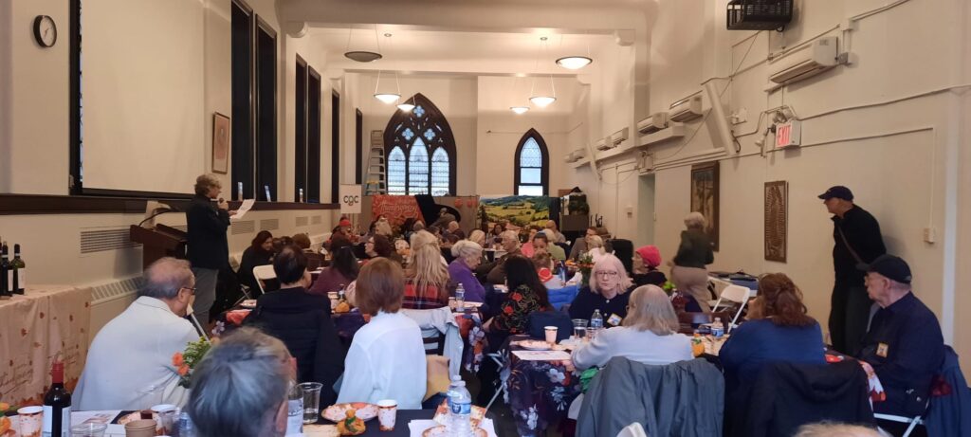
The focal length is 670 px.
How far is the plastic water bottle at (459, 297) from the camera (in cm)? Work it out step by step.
Edge pixels: (460, 283), (460, 312)
Physical span ~ 24.9 cm
Span in the image = 312 - 283 = 29 px
Depth = focal length * physical span / span in the image = 670 * 24.9 / 29 = 575.3 cm
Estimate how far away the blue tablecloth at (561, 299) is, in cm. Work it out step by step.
Edge pixels: (547, 290), (579, 290)
Physical span ~ 29.8 cm
Span in the image = 579 - 547 = 32 px
Depth = focal length * physical span / span in the image = 670 * 29.8 / 32 = 623.9 cm
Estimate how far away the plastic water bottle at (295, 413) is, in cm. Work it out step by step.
Edge pixels: (295, 384), (294, 436)
Physical span ~ 17.7 cm
Span in the image = sqrt((295 - 294)**2 + (436 - 384)**2) = 52 px
Depth = focal length * physical span / span in the image = 670 * 17.7 / 52 = 228.1 cm
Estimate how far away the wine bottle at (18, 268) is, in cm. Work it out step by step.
Edge pixels: (17, 243), (17, 294)
Physical span ~ 29.7 cm
Span in the image = 294 - 243 = 51 px
Depth = focal length * physical span / span in the image = 670 * 29.7 / 51 = 390.2 cm
